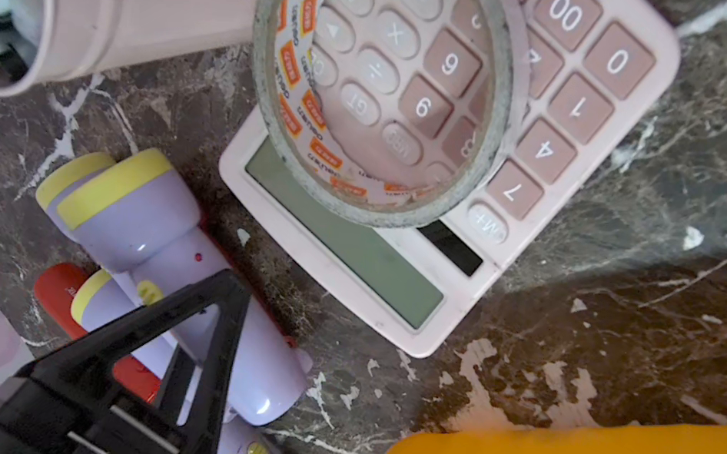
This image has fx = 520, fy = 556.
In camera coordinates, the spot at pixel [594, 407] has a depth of 21.3 cm.
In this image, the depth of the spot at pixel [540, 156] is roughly 19.0 cm.
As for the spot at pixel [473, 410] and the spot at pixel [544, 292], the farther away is the spot at pixel [473, 410].
